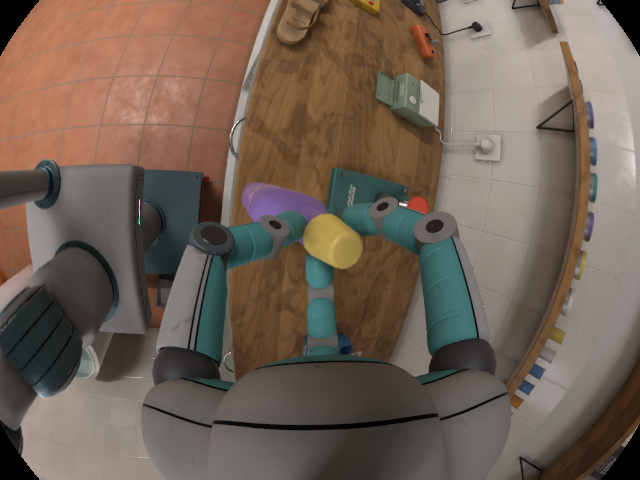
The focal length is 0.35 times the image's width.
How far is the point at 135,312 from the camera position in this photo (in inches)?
12.07

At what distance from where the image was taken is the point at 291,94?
0.373 m

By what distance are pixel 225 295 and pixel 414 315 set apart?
791 mm

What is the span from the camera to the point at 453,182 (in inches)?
23.80

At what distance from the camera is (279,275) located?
18.33 inches

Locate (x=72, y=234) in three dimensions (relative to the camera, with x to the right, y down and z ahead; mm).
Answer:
(-437, -10, 216)

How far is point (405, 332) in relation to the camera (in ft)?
2.471

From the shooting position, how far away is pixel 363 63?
42.0 centimetres

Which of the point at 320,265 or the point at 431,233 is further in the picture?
the point at 320,265

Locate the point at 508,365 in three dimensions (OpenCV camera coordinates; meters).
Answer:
(0.529, 0.352, 0.392)

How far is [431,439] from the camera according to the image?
20 mm

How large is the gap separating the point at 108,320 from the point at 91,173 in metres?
0.279

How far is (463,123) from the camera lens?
21.47 inches

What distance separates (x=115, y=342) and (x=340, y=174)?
1.524 metres

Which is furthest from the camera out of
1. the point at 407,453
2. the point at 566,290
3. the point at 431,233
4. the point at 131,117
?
the point at 131,117

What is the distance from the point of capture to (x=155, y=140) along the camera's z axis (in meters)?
0.881

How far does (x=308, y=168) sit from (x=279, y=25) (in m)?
0.324

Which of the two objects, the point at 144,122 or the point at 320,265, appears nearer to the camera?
the point at 320,265

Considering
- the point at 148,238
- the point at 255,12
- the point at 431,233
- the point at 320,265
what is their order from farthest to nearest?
the point at 255,12 > the point at 148,238 > the point at 320,265 > the point at 431,233

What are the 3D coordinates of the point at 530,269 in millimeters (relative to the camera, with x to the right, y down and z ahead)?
(540, 76, 386)

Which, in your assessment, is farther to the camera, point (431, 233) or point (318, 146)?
point (318, 146)

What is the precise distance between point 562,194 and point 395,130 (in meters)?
0.483

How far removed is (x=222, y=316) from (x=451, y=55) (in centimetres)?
99.2
